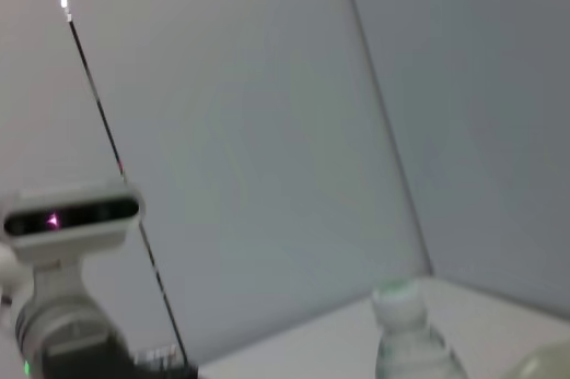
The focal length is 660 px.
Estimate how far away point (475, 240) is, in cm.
81.4
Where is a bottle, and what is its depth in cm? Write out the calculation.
Location: (416, 369)
Endpoints: (375, 375), (455, 355)
Apparent size = √((455 - 375)² + (375 - 355)²) = 82 px
Real size ≈ 5.1 cm
Distance from the camera = focal length × real size / apparent size = 660 × 5.1 / 82 = 41.0 cm
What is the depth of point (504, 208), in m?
0.74
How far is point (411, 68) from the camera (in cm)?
80.7
